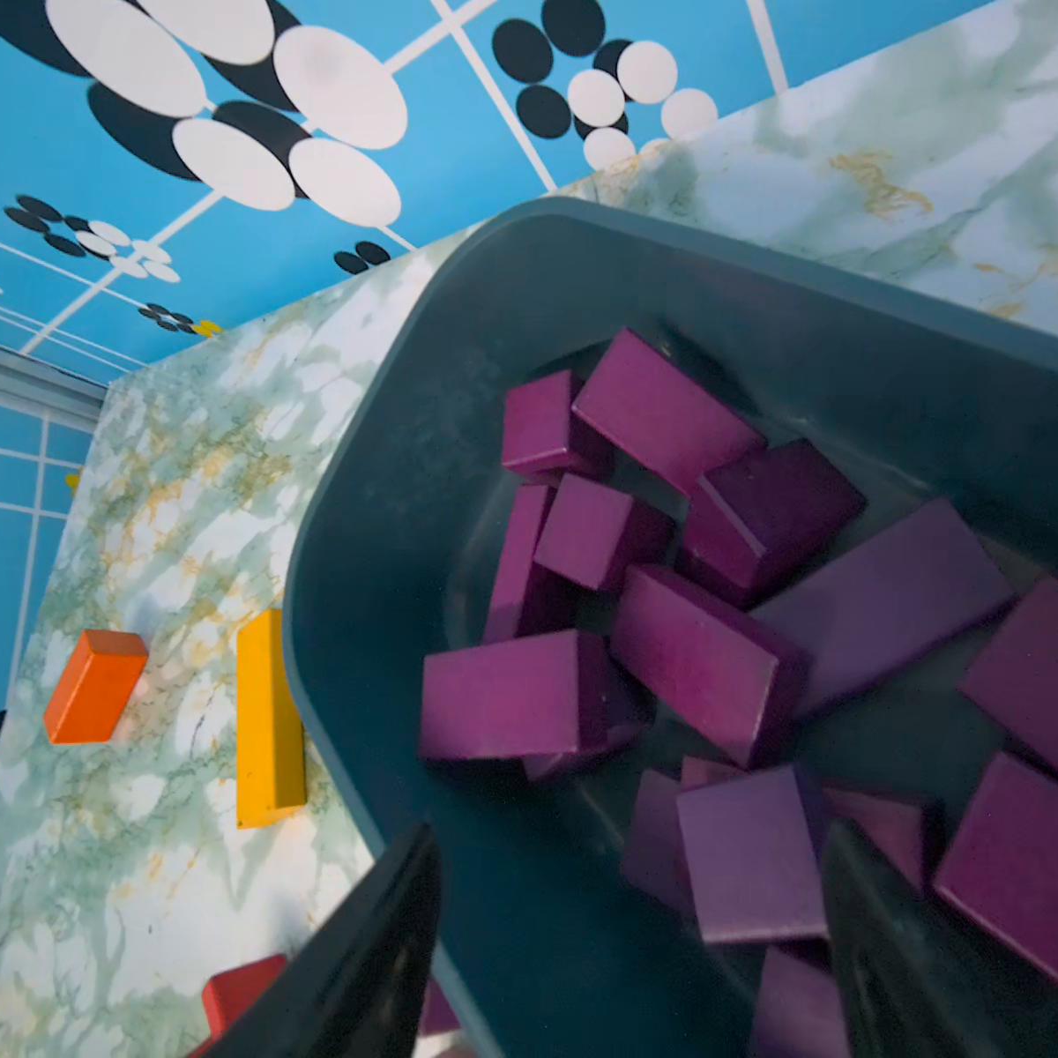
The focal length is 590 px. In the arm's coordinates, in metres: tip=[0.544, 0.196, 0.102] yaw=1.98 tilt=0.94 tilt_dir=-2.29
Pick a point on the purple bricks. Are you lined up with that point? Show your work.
Purple bricks: at (696, 660)
Where the gripper would land, going straight down: (717, 828)
Offset right in the picture ≈ -0.007 m
Offset up in the picture ≈ 0.036 m
Picture right, in the arm's axes = (cos(yaw), sin(yaw)) = (cos(1.98), sin(1.98)) = (-0.398, 0.917)
Picture up, in the arm's axes = (-sin(yaw), cos(yaw)) = (-0.917, -0.398)
Move = offset right · picture right + offset up · picture up = -0.007 · (-0.398, 0.917) + 0.036 · (-0.917, -0.398) = (-0.030, -0.021) m
New position = tip + move = (0.544, 0.196) + (-0.030, -0.021) = (0.514, 0.175) m
Distance to move = √((-0.030)² + (-0.021)²) = 0.037 m
Lined up (within 0.02 m)? 0.037 ≥ 0.02, so no
